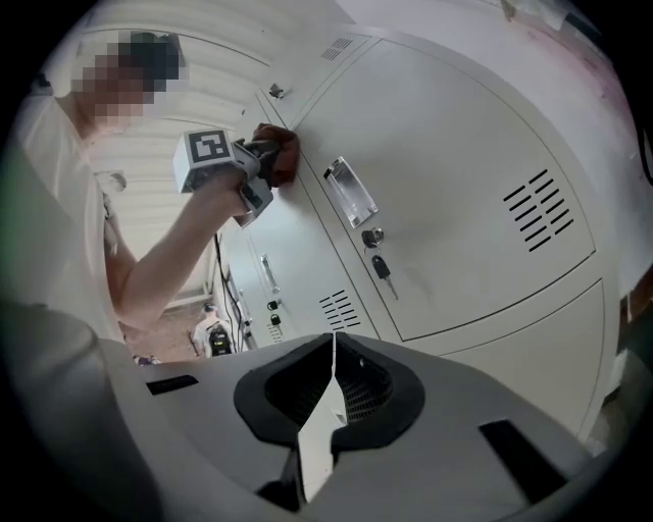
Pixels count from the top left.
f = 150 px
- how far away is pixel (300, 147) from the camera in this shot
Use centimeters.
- about 25.3 cm
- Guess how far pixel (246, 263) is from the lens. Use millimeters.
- about 493 mm
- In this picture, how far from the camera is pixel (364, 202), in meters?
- about 0.190 m
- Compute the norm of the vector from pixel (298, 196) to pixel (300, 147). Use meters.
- about 0.098 m
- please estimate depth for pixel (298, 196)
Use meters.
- about 0.272 m
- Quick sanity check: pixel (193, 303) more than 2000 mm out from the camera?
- yes
